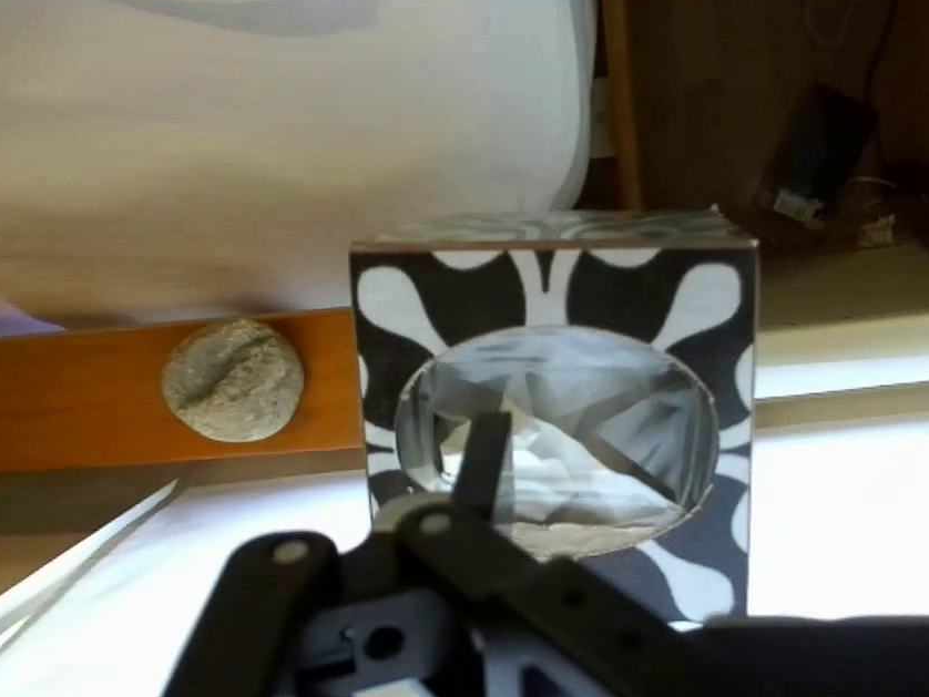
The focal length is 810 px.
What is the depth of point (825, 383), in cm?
53.5
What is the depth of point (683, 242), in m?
0.209
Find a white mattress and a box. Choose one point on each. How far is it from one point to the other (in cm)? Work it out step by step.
White mattress: at (157, 121), depth ~ 45.2 cm
Box: at (565, 317), depth ~ 21.6 cm
Offset across the image ~ 25.9 cm
Depth offset = 45.2 - 21.6 = 23.6 cm
Distance = sqrt(offset across the image**2 + depth offset**2) = sqrt(25.9**2 + 23.6**2) = 35.0 cm
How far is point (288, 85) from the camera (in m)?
0.444
